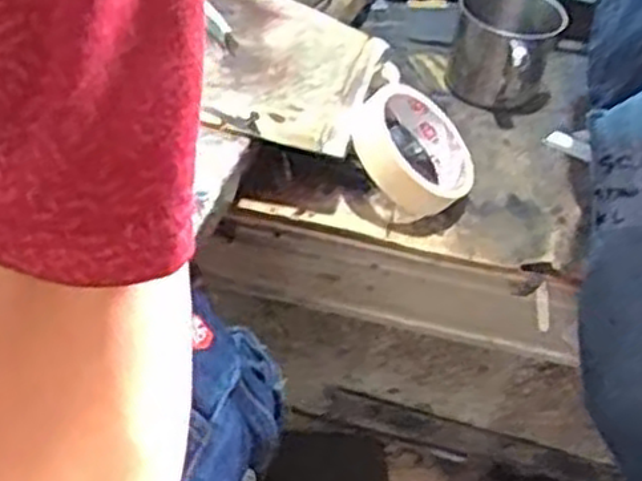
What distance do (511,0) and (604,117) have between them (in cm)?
25.5

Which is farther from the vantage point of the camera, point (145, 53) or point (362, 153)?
point (362, 153)

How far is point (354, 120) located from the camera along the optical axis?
0.632 metres

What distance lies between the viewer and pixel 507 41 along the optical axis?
0.724 m

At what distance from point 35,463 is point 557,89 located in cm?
58.4

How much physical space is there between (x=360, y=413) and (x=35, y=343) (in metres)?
1.214

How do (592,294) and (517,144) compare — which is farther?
(517,144)

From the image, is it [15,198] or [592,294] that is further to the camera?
[592,294]

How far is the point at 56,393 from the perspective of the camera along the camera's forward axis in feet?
0.956

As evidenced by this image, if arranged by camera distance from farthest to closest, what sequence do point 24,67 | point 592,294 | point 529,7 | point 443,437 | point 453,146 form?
1. point 443,437
2. point 529,7
3. point 453,146
4. point 592,294
5. point 24,67

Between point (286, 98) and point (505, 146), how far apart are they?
189mm

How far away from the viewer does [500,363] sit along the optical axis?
141.8 cm

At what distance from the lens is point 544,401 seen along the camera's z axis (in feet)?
4.631

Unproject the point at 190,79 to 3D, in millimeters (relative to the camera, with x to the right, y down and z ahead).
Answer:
(-36, -45, 260)

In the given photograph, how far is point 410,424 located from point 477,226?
87.7 centimetres

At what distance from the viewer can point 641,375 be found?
0.589m

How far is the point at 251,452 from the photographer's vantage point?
1.504 feet

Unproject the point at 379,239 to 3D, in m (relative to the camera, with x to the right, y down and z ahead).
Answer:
(0.039, 0.000, 0.625)

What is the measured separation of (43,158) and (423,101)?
42.8cm

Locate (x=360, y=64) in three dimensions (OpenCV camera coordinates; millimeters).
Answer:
(29, -126, 676)

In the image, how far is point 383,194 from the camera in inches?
24.96

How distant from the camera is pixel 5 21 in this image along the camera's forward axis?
0.239 metres

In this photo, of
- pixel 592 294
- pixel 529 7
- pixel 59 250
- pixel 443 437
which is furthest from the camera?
pixel 443 437
